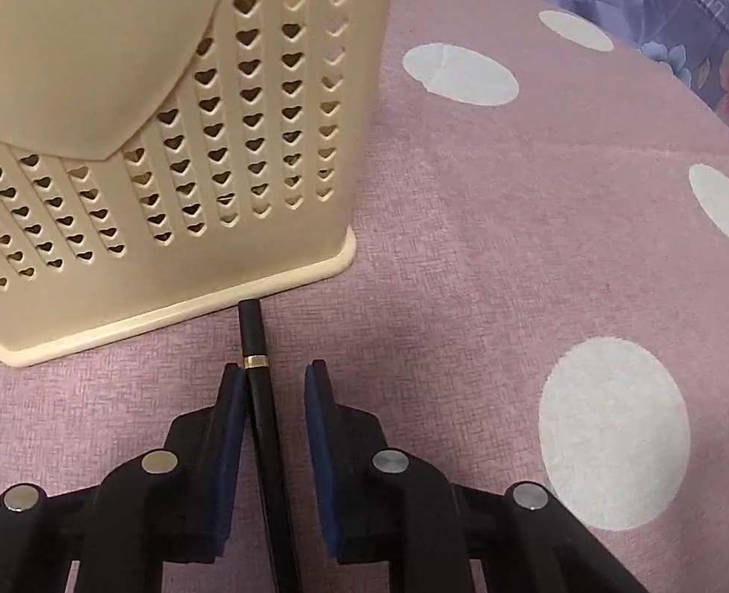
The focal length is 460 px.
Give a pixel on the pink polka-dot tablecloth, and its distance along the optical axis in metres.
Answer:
[535, 276], 0.166 metres

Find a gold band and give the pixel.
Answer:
(256, 362)

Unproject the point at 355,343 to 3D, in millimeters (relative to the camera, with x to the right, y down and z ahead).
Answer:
(-3, 15, 142)

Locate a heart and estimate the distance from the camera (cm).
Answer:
[67,60], 5.7 cm

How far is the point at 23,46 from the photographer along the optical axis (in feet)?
0.16

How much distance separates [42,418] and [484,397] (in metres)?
0.14

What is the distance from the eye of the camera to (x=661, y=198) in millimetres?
205

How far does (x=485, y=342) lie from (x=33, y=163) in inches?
5.43

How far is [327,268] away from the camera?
151mm

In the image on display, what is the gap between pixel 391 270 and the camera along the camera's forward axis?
159 millimetres

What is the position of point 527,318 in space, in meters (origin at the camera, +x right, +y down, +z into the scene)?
(0.058, 0.008, 0.155)

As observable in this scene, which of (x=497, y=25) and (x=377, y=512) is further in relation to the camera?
(x=497, y=25)

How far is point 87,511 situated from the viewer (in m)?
0.07

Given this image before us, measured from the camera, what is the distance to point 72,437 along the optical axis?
11.2 centimetres

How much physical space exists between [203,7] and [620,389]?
0.17 meters

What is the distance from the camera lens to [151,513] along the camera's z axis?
0.06m

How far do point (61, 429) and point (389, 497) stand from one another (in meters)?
0.10

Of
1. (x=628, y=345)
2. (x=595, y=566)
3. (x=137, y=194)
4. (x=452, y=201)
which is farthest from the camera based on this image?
(x=452, y=201)

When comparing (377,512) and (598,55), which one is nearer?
(377,512)

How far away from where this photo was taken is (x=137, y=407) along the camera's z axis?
0.398 ft
